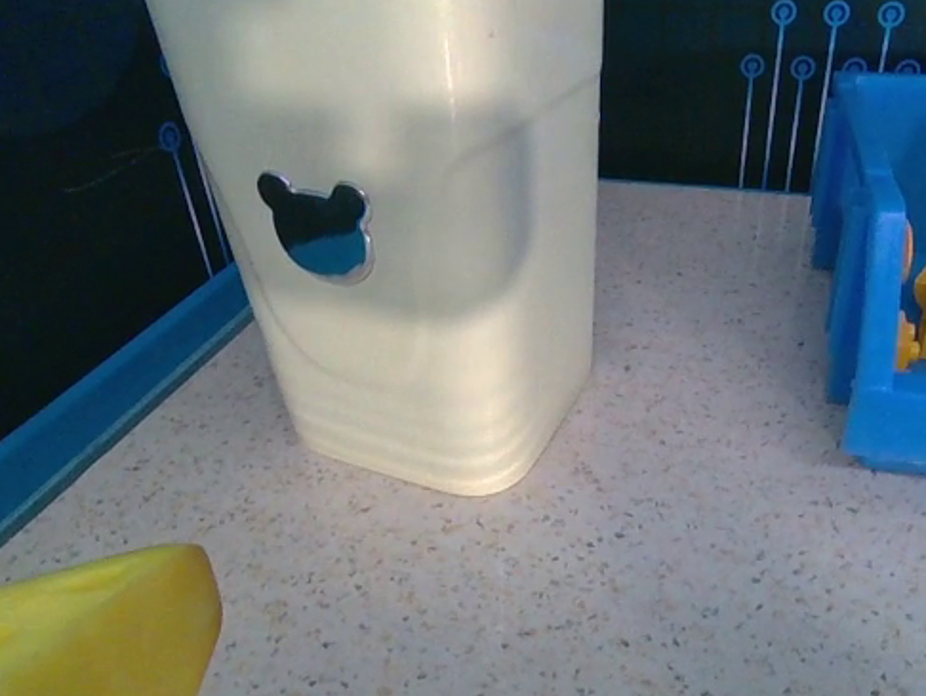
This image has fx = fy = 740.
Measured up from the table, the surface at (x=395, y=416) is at 4 centimetres.
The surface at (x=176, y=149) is 8 centimetres above the table.
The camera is 23 centimetres above the table.
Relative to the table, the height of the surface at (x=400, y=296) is 10 centimetres.
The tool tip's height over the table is 15 centimetres.
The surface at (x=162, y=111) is 10 centimetres above the table.
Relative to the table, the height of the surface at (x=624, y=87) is 7 centimetres.
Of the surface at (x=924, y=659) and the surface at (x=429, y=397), the surface at (x=429, y=397) is higher.
